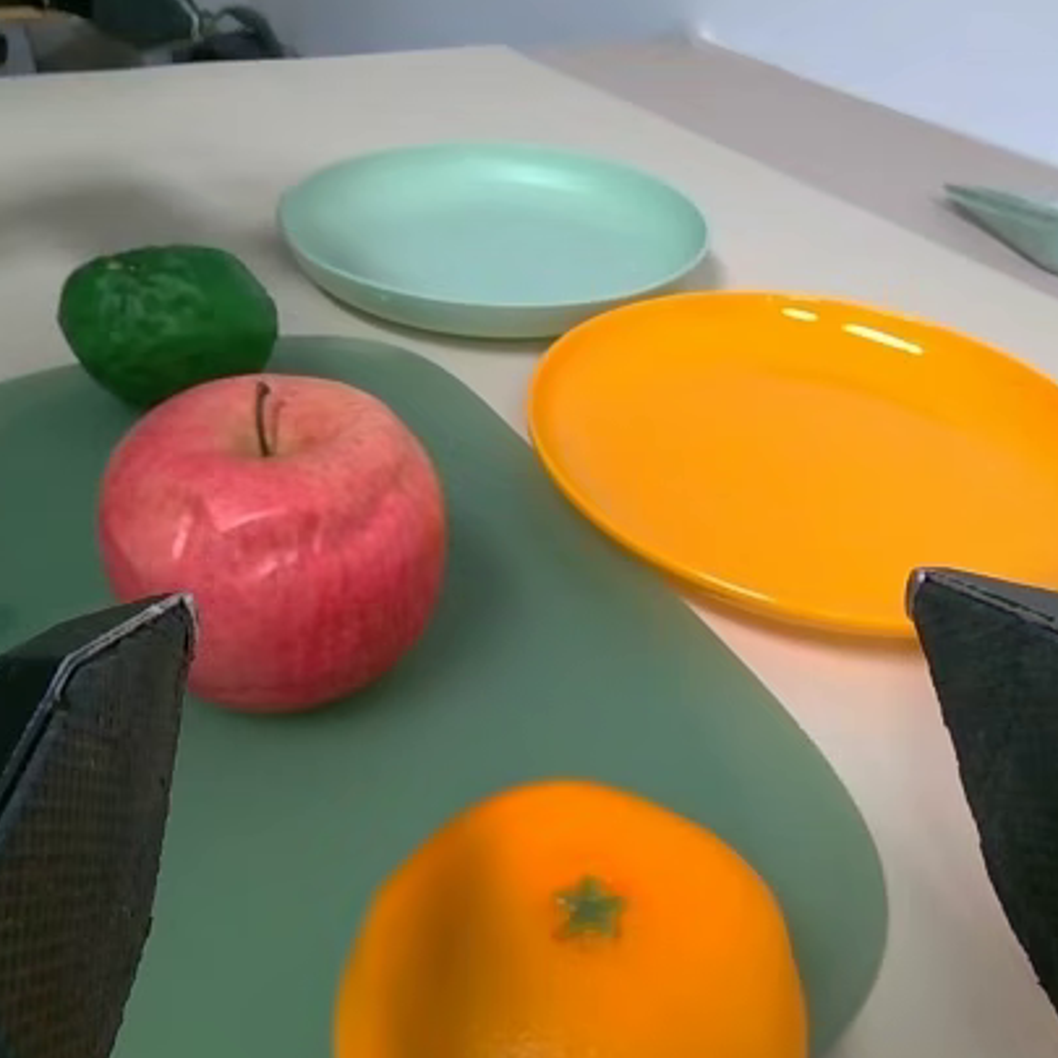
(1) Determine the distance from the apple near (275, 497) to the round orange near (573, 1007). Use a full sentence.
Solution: As the crow flies, the apple near (275, 497) to the round orange near (573, 1007) is 11.6 centimeters.
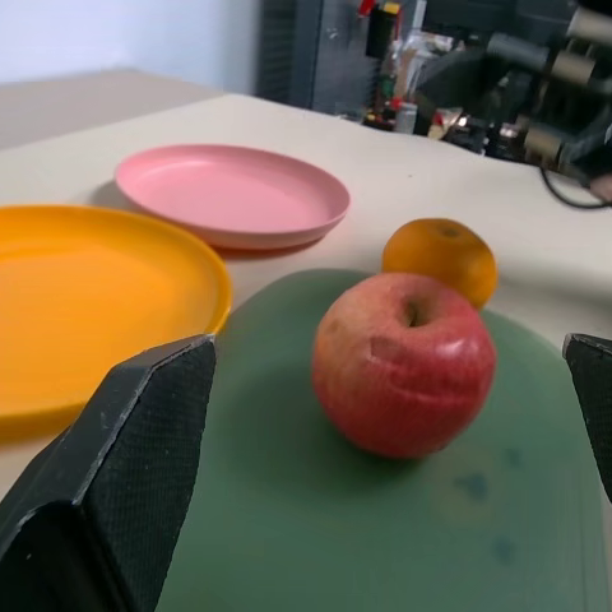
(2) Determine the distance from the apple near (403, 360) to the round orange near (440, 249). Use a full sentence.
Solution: As the crow flies, the apple near (403, 360) to the round orange near (440, 249) is 13.5 centimeters.
